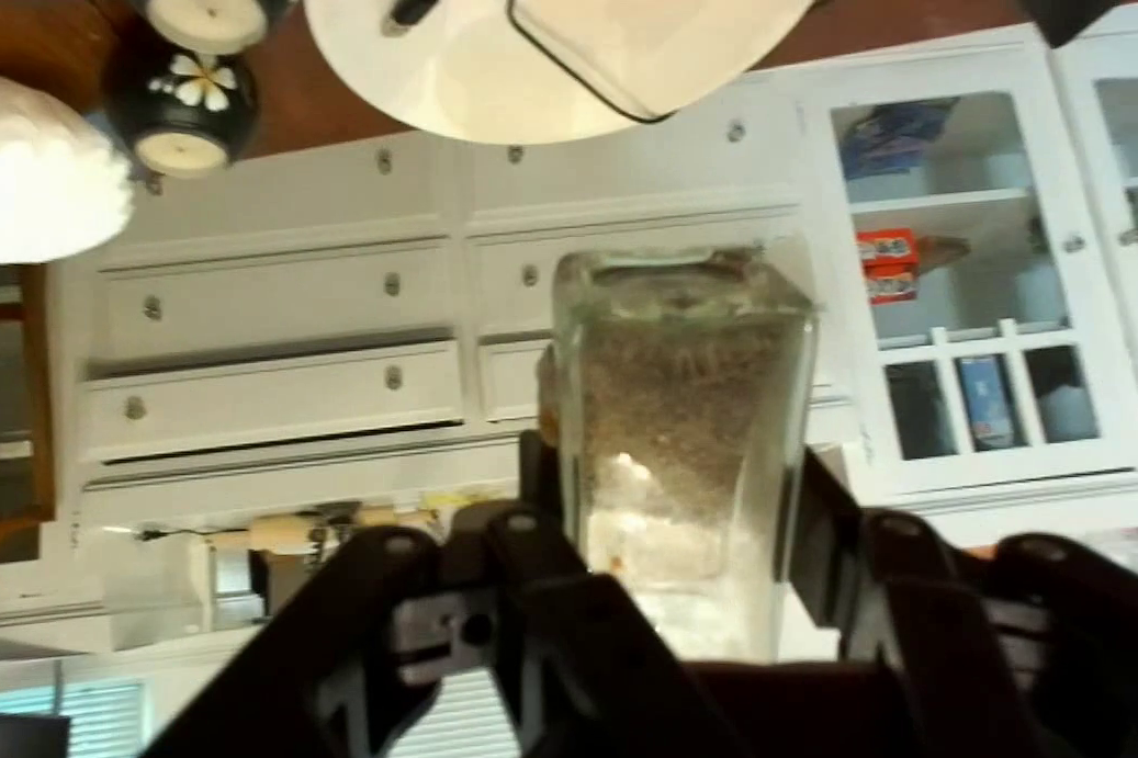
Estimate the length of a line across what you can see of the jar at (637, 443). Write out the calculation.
True size ≈ 4.7 cm
Endpoints: (541, 433), (801, 461)
Size in pixels = sqrt((801 - 541)^2 + (461 - 433)^2) = 262 px
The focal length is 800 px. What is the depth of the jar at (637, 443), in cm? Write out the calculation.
Distance from the camera = focal length * true size / size in pixels = 800 * 4.7 / 262 = 14.4 cm
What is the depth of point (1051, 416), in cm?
148.7
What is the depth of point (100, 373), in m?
1.34
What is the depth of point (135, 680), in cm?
148.3
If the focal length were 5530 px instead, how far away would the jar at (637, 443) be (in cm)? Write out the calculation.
Distance from the camera = focal length * true size / size in pixels = 5530 * 4.7 / 262 = 99.2 cm
